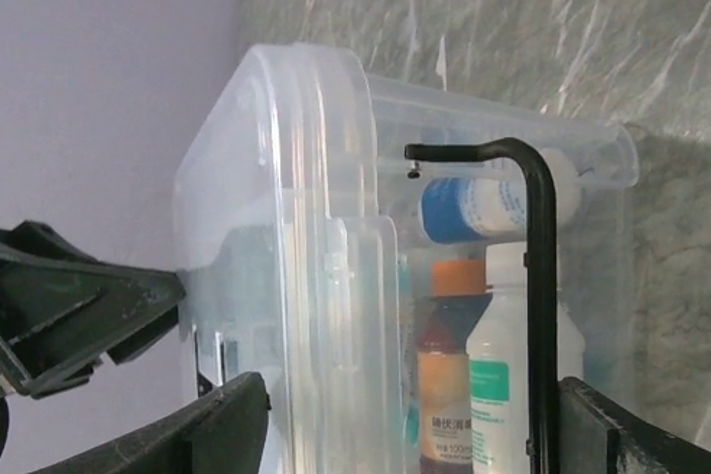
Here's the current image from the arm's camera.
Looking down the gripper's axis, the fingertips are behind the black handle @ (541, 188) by 3.3 cm.
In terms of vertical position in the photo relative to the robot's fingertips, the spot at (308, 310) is further up.
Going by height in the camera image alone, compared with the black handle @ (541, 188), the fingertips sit lower.
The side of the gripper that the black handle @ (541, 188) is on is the right.
